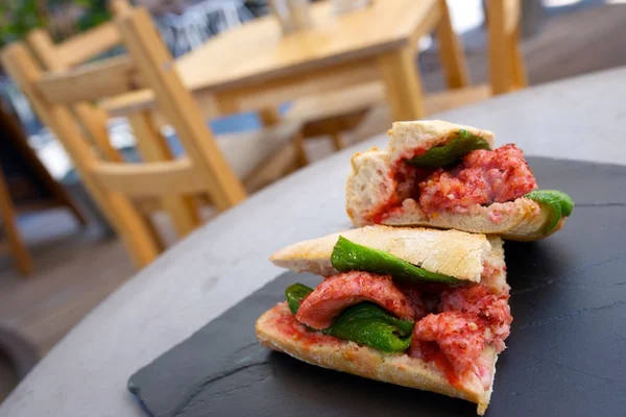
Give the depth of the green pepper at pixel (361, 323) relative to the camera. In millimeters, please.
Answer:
Somewhere near 425 mm.
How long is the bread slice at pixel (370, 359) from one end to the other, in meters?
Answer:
I'd say 0.119 m.
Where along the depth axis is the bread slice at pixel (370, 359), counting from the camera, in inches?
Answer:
Its depth is about 16.2 in.
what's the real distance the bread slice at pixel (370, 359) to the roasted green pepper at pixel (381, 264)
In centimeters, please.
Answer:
Roughly 4.7 cm in a straight line.
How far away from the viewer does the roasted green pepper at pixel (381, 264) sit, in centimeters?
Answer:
Its depth is about 42.6 cm.
